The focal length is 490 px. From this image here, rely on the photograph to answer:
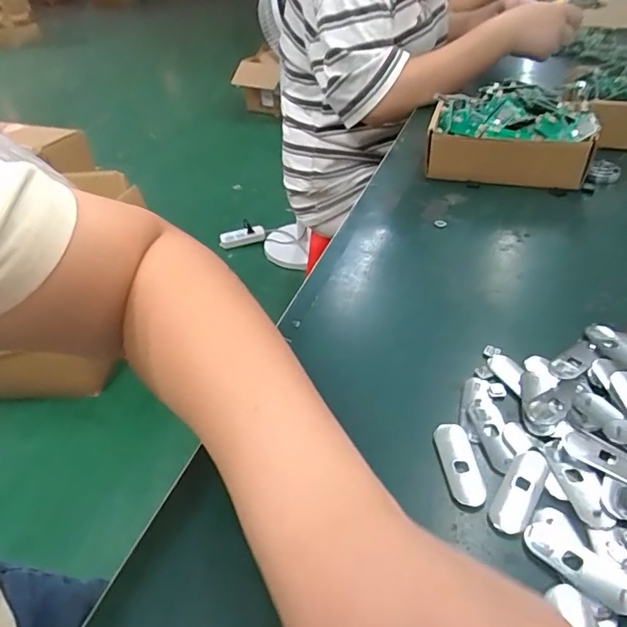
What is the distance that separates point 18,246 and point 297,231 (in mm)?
1473

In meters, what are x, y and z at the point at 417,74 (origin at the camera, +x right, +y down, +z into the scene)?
(0.155, -0.357, 0.725)

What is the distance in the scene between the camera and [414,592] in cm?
13.8

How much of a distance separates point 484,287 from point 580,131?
224mm

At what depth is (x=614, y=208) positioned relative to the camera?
1.584 ft

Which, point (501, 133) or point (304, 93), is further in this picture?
point (304, 93)

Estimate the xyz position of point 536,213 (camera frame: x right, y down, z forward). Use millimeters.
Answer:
(221, -98, 481)

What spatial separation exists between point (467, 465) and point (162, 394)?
6.55 inches

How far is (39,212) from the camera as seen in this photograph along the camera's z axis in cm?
22.3

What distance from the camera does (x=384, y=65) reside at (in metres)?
0.70

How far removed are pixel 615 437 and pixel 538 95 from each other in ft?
1.29

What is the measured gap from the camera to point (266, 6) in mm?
1191

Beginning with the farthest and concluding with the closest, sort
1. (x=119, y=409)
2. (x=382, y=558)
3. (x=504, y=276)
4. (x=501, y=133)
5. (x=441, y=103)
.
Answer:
(x=119, y=409)
(x=441, y=103)
(x=501, y=133)
(x=504, y=276)
(x=382, y=558)

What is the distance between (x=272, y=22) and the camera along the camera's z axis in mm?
1177

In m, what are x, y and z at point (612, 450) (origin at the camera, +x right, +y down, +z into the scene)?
(0.160, 0.073, 0.260)

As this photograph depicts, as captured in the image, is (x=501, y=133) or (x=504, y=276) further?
(x=501, y=133)

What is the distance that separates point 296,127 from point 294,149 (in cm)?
4.0

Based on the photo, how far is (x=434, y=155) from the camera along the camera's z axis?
1.750ft

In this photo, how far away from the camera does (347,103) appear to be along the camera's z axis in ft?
2.42

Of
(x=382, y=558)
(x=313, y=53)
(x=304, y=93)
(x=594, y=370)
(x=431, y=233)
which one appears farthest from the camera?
(x=304, y=93)

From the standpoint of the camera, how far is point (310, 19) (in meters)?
0.74

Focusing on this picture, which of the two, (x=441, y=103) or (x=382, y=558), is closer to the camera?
(x=382, y=558)

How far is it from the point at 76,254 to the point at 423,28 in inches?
29.88
